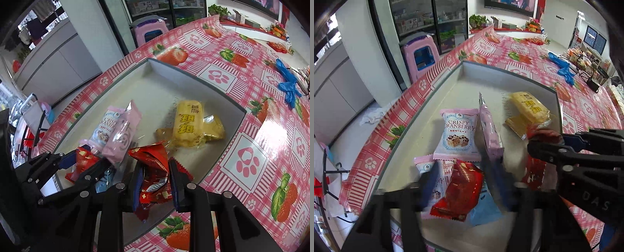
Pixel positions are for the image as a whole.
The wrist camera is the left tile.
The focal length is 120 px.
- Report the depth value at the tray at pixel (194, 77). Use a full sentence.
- Seen from the camera, the tray at pixel (194, 77) lies at a depth of 7 inches.
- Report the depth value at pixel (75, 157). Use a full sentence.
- Seen from the camera, pixel (75, 157) lies at a depth of 5 inches.
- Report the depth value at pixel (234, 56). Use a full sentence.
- Seen from the camera, pixel (234, 56) lies at a depth of 9 inches.
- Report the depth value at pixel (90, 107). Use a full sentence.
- Seen from the camera, pixel (90, 107) lies at a depth of 8 inches.
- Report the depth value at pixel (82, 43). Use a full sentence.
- Seen from the camera, pixel (82, 43) lies at a depth of 30 inches.
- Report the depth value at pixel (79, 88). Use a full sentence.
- Seen from the camera, pixel (79, 88) lies at a depth of 48 inches.
